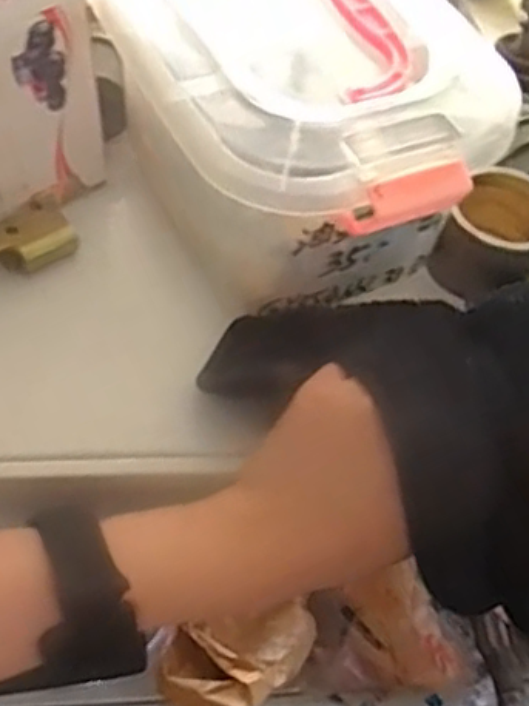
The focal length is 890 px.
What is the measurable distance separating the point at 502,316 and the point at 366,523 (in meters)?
0.118

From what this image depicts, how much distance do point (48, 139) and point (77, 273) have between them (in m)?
0.067

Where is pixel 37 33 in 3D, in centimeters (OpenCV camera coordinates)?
(-10.1, -14.2, 40.6)

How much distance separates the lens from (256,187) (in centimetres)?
35.2

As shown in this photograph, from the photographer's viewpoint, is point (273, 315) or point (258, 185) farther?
point (273, 315)

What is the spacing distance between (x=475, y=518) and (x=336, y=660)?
0.352m

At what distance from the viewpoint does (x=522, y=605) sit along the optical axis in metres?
0.373

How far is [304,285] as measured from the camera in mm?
410

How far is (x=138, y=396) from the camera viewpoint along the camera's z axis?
16.74 inches

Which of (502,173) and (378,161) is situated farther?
(502,173)

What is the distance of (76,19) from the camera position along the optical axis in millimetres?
417

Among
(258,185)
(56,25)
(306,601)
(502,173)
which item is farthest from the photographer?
(306,601)

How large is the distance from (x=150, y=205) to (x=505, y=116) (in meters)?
0.187

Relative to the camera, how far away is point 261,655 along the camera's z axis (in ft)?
2.122

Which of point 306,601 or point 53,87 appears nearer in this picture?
point 53,87

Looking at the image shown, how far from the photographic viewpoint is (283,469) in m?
0.363

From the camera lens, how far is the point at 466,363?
38.8cm

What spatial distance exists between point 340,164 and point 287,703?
476 mm

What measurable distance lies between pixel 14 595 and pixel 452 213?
0.269 m

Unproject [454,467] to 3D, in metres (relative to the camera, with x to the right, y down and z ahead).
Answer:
(0.082, 0.050, 0.382)

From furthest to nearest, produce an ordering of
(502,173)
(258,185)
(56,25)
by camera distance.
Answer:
(502,173) > (56,25) > (258,185)

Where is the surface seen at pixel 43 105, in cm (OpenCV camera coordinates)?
(-10.5, -11.7, 43.1)

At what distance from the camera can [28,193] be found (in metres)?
0.455
